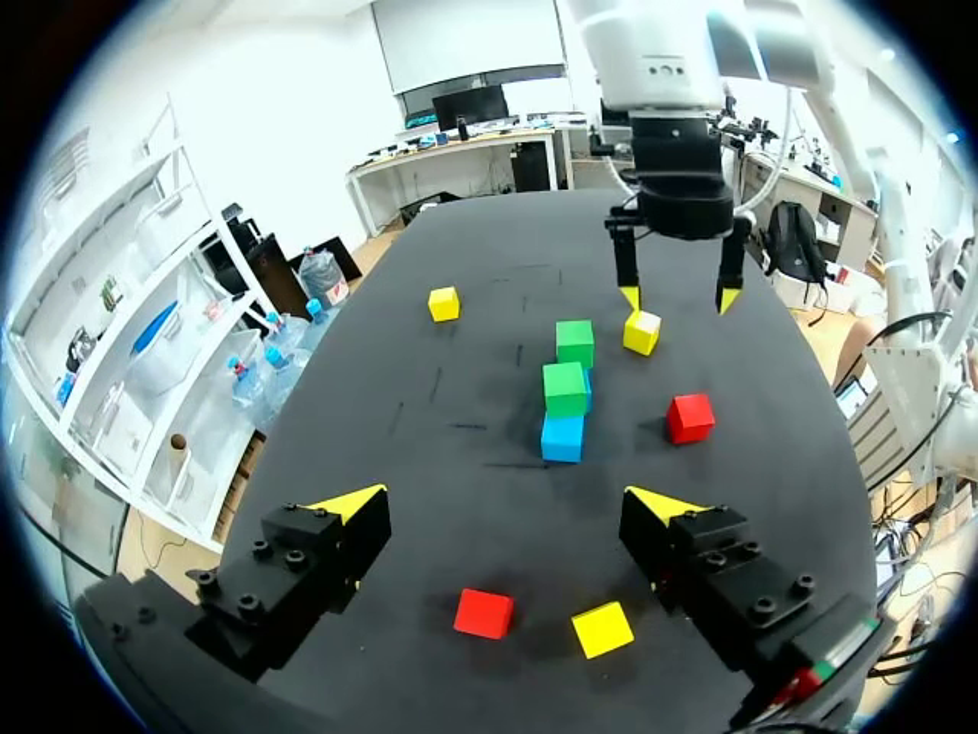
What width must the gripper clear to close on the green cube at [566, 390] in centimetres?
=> 3.0
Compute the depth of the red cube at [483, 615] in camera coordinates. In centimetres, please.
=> 15.6
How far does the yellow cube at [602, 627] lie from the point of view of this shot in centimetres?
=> 14.1
